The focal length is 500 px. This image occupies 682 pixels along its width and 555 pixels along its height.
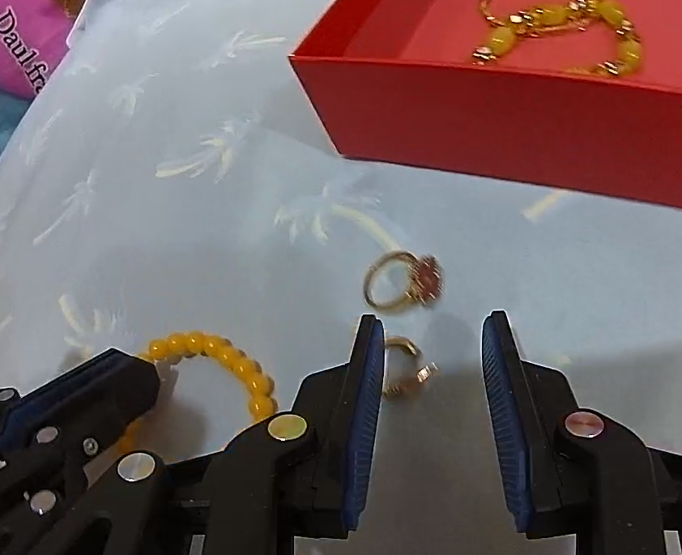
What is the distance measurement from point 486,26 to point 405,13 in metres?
0.04

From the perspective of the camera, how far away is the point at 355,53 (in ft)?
0.59

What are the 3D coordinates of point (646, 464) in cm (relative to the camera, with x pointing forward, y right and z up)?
(6.4, 4.5, -3.1)

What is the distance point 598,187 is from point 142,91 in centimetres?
27.1

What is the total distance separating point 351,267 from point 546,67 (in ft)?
0.37

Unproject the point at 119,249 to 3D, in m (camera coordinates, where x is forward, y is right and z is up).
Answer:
(0.218, -0.103, 0.010)

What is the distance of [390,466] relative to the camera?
13.1 cm

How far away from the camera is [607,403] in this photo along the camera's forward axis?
116 mm

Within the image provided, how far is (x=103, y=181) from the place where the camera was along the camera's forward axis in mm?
252

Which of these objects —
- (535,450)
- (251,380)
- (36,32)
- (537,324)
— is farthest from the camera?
(36,32)

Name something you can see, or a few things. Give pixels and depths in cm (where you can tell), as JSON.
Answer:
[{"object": "gold-and-yellow bracelet", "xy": [547, 31]}, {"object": "small gold ring", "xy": [409, 367]}, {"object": "red stone", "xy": [398, 283], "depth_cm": 15.7}, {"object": "red box", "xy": [632, 147], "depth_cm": 11.8}]

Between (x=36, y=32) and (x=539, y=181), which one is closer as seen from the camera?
(x=539, y=181)

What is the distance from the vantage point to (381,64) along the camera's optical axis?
0.14m

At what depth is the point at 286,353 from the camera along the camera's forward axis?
160 millimetres

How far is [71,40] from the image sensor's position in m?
0.45

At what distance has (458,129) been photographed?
147mm

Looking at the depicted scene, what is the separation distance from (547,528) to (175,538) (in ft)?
0.20

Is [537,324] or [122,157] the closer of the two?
[537,324]
